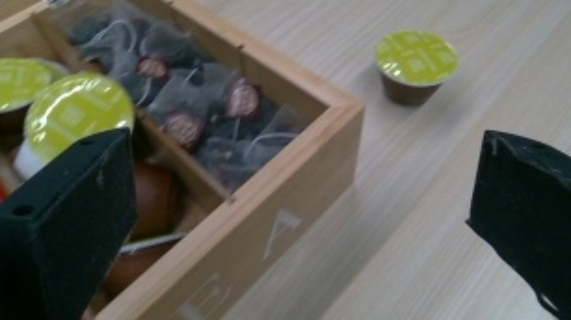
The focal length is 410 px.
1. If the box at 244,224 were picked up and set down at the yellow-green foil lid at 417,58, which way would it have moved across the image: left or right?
right
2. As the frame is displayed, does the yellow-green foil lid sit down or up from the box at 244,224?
up
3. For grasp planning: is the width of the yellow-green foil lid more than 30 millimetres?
yep
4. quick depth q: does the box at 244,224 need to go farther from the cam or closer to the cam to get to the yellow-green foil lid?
farther
